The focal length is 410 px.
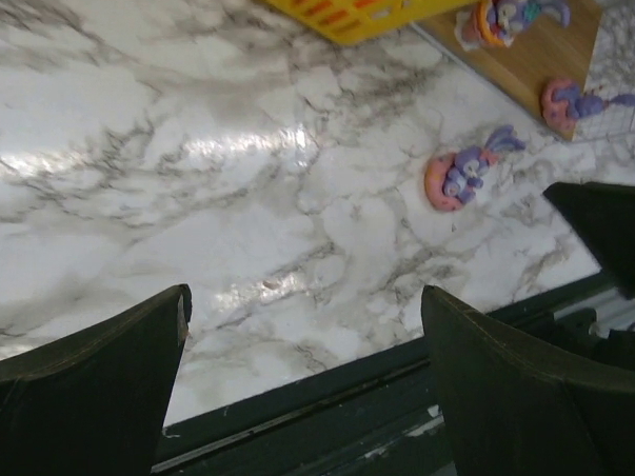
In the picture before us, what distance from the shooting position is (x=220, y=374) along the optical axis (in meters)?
0.336

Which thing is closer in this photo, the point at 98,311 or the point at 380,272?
the point at 98,311

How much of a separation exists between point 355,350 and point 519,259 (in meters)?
0.258

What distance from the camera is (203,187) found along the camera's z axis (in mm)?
320

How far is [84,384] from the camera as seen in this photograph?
0.084 m

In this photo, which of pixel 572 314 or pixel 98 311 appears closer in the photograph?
pixel 98 311

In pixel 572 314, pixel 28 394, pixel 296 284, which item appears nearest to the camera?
pixel 28 394

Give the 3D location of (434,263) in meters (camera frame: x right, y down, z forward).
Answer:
(0.126, 0.028, 0.441)

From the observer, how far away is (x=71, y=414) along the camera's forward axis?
0.080 metres

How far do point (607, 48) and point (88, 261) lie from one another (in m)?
0.704

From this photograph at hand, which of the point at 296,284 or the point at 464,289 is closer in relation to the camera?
the point at 296,284

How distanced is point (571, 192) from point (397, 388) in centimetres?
26.7

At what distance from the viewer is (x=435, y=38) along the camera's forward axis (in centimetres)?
41.4

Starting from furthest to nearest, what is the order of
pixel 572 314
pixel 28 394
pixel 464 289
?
pixel 572 314
pixel 464 289
pixel 28 394

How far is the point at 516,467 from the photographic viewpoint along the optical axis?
0.252 feet

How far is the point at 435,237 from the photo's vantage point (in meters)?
0.440

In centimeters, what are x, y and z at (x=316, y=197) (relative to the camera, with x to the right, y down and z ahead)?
(-0.1, -3.6, 36.8)

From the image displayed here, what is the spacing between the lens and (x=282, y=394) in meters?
0.367

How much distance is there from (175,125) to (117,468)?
25.9cm

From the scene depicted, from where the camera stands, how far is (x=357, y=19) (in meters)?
0.309

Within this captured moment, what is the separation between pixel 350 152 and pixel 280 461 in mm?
288

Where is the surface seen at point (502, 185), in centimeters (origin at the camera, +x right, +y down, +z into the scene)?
(22.1, -6.2, 48.8)

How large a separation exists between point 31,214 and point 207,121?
13.6 cm
